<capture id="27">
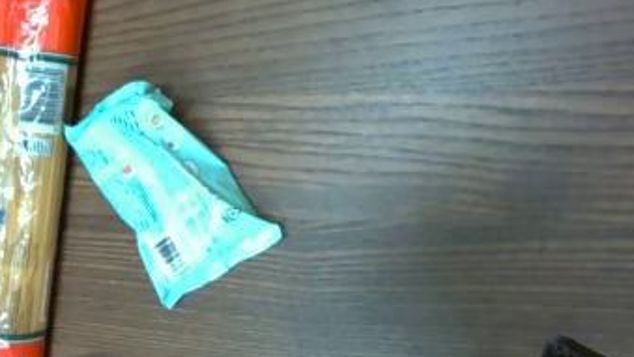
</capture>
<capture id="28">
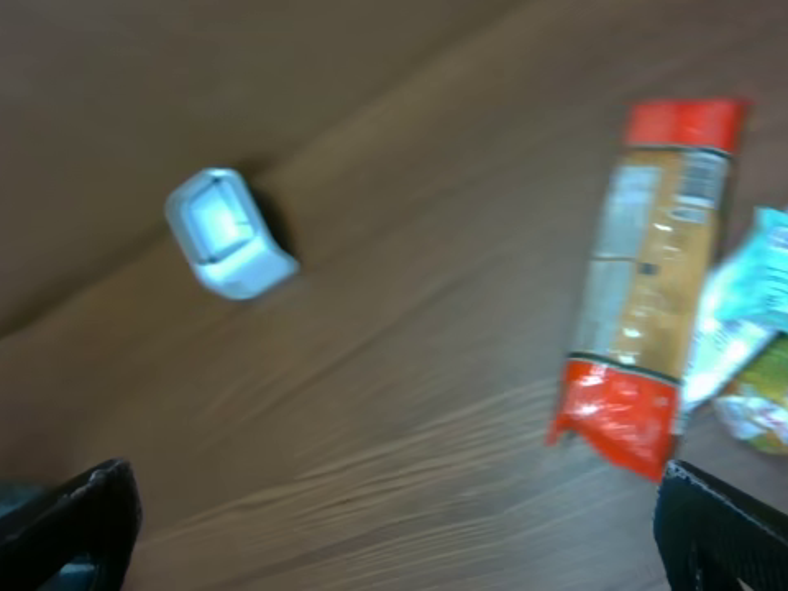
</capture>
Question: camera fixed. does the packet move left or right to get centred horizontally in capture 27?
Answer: Right

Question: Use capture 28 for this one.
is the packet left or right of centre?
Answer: Right

